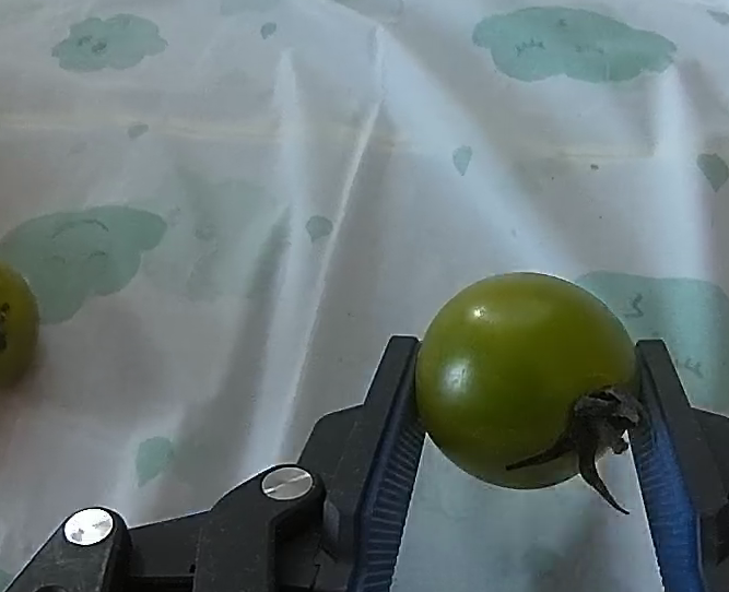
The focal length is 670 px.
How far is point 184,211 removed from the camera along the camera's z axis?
20.7 centimetres

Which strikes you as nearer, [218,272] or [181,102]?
[218,272]

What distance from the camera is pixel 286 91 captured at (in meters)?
0.230

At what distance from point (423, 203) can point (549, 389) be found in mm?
101

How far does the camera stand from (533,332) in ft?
0.328

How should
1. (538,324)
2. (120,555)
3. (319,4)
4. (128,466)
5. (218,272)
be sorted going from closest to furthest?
(120,555) → (538,324) → (128,466) → (218,272) → (319,4)

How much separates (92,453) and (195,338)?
4.4 centimetres

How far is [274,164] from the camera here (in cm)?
21.1

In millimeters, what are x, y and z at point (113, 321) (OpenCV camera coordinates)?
(-74, 10, 189)

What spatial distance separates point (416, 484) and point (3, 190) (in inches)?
7.46

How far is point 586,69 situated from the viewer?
0.685 feet

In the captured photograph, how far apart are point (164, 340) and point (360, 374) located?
5.7 cm

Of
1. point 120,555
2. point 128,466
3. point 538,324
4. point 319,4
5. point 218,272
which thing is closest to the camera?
point 120,555

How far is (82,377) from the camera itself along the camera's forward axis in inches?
7.12

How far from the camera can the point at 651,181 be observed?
0.584ft

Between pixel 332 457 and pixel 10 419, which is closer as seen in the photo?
pixel 332 457

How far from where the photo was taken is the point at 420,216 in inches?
7.37

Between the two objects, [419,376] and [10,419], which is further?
[10,419]

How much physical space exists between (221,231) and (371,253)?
4.8cm

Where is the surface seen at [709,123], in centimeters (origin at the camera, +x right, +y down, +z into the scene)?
(10.8, -5.3, 18.6)

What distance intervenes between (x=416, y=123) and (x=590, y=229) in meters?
0.067

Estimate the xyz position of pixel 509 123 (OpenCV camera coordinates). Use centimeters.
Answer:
(4.4, -5.3, 19.9)

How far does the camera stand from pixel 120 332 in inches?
7.35
